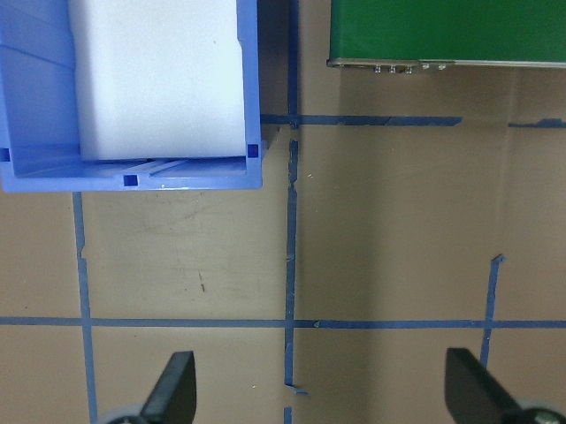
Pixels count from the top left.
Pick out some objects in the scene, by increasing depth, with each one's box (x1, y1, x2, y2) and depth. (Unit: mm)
- blue plastic bin: [0, 0, 263, 192], 352 mm
- green box: [328, 0, 566, 69], 368 mm
- white foam sheet: [69, 0, 246, 160], 409 mm

